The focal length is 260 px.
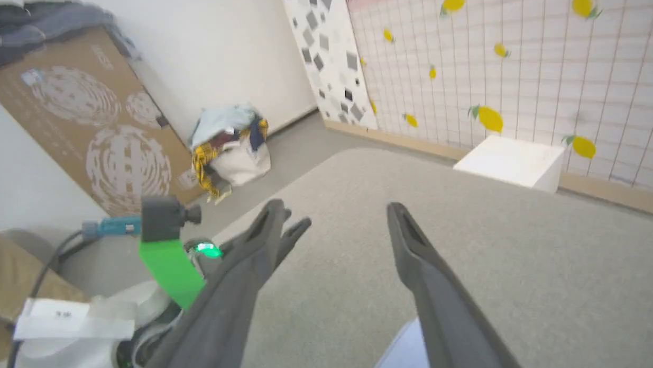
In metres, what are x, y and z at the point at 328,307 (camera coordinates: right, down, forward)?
(0.003, 0.148, 0.311)

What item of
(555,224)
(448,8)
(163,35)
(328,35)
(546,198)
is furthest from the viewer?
(163,35)

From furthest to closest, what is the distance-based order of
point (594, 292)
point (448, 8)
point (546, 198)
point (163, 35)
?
point (163, 35) > point (448, 8) > point (546, 198) > point (594, 292)

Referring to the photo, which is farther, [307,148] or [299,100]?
[299,100]

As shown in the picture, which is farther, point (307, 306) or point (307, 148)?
point (307, 148)

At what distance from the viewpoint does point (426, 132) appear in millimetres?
1129

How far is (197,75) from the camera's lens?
1.688 metres

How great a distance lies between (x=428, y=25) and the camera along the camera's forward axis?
33.75 inches

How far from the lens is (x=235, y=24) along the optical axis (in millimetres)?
1704

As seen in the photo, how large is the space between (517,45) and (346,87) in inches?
33.31

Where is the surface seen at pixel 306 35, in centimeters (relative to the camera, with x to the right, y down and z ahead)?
(-11.0, -82.9, 145.4)

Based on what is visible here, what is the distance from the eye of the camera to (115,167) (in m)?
1.497

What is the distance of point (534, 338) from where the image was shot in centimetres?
21.8

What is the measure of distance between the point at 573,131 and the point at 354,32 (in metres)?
0.882

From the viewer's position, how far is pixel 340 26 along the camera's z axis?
3.896 ft

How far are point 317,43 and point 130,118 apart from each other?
1.132 m

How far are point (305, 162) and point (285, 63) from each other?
2.922 feet

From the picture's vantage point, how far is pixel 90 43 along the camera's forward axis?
126.1 cm

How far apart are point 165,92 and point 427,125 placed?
1568 mm

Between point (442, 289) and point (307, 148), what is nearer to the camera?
point (442, 289)

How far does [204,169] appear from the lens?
65.27 inches

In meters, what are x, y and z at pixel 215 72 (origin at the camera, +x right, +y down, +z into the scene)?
(-0.738, -0.744, 1.738)

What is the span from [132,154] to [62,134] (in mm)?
329
